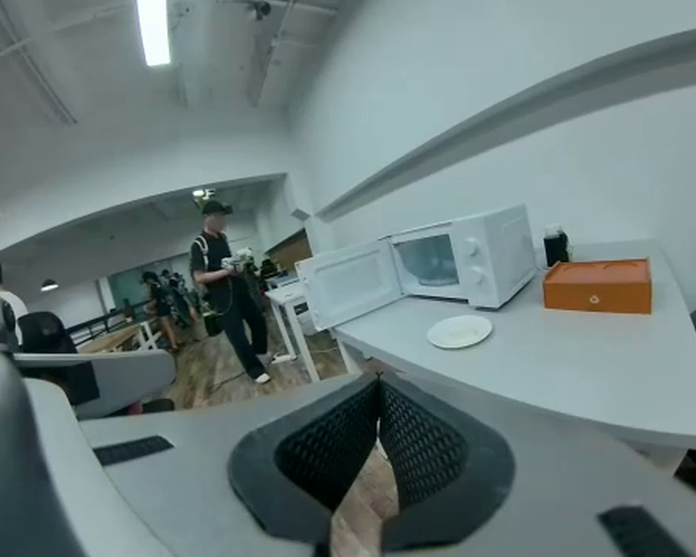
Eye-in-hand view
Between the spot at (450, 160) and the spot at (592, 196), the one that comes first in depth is the spot at (592, 196).
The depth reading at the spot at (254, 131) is 2.70 m.
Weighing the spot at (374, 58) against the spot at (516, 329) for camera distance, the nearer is the spot at (516, 329).
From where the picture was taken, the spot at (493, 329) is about 0.47 m away.
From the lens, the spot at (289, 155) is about 2.94 m away.
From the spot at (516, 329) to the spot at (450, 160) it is 1.20 m.
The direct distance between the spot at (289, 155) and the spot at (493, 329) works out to 3.25 m.
